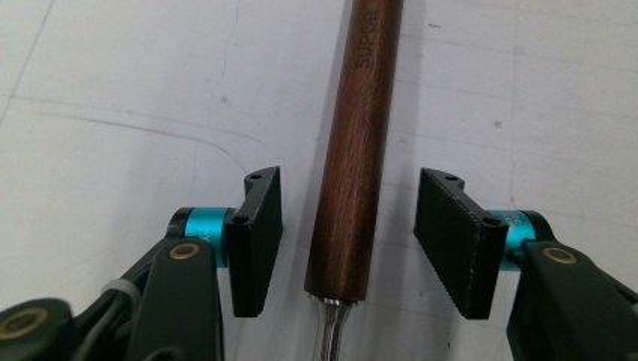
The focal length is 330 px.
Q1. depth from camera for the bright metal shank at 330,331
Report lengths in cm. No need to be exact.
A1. 8

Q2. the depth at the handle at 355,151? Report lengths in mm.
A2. 85

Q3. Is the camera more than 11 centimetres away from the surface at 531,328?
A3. no

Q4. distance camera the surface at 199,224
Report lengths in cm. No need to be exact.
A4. 7

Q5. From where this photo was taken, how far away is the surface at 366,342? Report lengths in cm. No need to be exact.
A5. 10

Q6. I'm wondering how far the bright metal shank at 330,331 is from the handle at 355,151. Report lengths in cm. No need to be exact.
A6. 5

